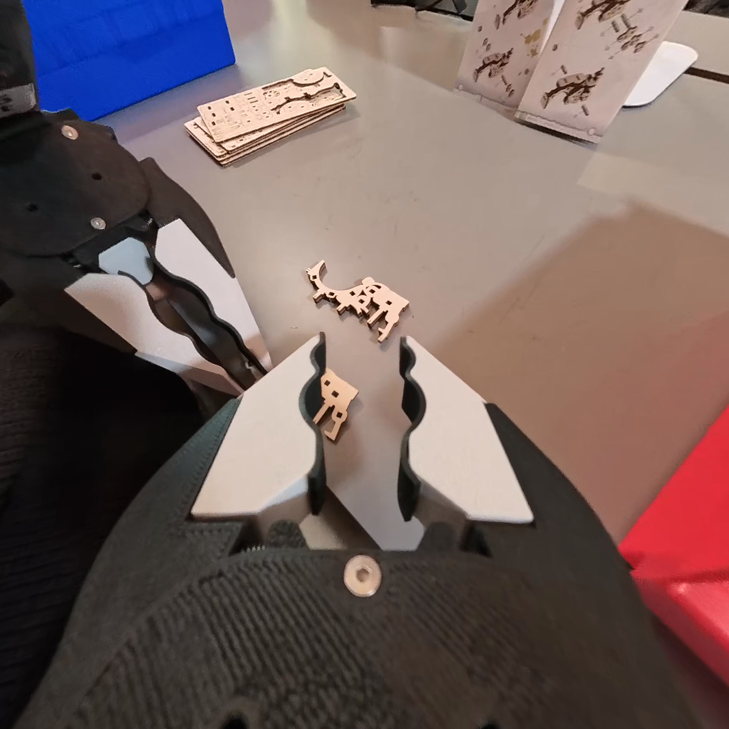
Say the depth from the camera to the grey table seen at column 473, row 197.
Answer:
approx. 276 millimeters
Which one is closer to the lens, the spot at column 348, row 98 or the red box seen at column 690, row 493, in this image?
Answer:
the red box seen at column 690, row 493
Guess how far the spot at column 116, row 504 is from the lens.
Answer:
approx. 169 millimeters
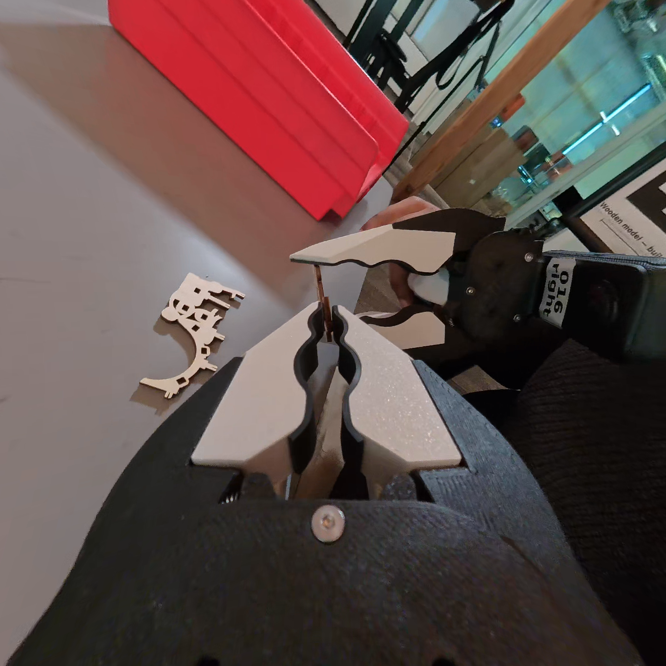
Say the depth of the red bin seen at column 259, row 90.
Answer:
approx. 254 millimeters
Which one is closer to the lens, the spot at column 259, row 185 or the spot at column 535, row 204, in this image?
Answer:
the spot at column 259, row 185
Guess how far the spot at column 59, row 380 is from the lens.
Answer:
approx. 128 millimeters
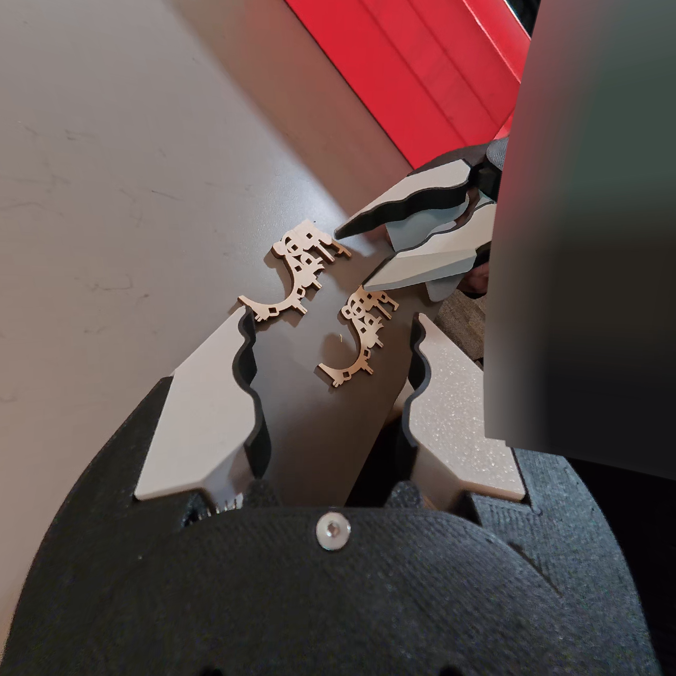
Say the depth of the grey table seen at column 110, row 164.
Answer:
approx. 141 millimeters
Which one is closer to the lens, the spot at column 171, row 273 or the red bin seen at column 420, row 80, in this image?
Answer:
the spot at column 171, row 273
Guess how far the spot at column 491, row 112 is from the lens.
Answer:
approx. 231 millimeters
